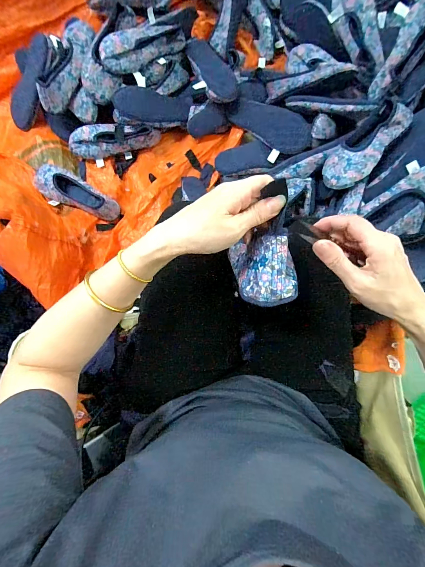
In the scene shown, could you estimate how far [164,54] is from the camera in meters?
0.817

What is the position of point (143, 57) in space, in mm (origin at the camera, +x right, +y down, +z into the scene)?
(-193, -635, 794)

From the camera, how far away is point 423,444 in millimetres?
665

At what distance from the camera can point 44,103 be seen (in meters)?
0.776

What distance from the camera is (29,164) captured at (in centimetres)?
83.8

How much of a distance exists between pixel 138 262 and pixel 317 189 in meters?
0.654

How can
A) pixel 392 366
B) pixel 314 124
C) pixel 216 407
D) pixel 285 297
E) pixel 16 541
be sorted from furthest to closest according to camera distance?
pixel 314 124, pixel 392 366, pixel 216 407, pixel 285 297, pixel 16 541

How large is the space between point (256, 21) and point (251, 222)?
0.999 m

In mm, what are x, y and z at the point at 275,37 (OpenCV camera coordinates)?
(200, -787, 907)

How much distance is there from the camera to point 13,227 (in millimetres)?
629

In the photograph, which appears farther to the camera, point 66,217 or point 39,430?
point 66,217

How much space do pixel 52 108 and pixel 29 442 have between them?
87.9 cm

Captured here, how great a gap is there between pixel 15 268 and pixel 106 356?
379 mm

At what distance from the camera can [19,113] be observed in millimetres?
853

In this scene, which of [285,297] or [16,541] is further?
[285,297]

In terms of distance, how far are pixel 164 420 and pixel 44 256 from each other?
1.686 feet

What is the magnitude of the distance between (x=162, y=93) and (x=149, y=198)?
0.316m

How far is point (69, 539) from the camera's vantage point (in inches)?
6.99

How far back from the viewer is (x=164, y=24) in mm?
793

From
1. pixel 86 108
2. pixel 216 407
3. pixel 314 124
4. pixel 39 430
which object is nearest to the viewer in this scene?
pixel 39 430

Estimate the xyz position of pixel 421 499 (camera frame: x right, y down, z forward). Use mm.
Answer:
(290, 301, 394)

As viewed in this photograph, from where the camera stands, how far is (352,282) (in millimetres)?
282

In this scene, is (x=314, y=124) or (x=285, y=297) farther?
(x=314, y=124)
